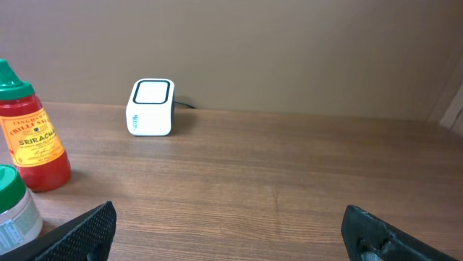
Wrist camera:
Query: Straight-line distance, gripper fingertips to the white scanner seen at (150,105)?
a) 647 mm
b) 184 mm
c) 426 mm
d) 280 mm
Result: c) 426 mm
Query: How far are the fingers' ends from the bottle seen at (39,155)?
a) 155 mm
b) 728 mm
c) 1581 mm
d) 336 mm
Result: d) 336 mm
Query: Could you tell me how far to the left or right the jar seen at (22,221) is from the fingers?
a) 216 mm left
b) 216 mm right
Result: a) 216 mm left
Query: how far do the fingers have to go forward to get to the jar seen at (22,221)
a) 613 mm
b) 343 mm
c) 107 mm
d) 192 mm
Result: c) 107 mm
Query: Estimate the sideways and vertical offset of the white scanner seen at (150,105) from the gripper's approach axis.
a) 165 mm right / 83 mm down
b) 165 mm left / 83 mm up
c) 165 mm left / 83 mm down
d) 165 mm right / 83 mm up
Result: c) 165 mm left / 83 mm down
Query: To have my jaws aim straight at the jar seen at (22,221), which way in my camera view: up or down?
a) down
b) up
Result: a) down
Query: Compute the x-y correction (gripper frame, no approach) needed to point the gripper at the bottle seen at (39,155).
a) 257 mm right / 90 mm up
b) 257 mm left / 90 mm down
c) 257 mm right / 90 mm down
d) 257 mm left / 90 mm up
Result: b) 257 mm left / 90 mm down
